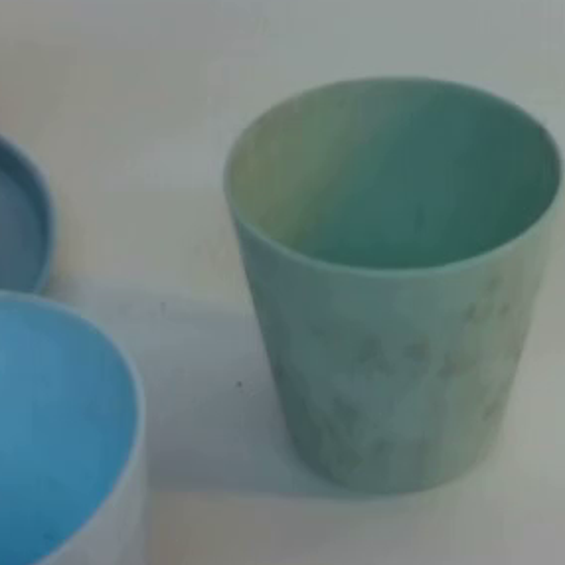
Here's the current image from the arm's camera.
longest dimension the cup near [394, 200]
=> 105 mm.
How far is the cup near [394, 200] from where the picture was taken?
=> 325 mm.
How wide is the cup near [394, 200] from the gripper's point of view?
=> 70 mm.
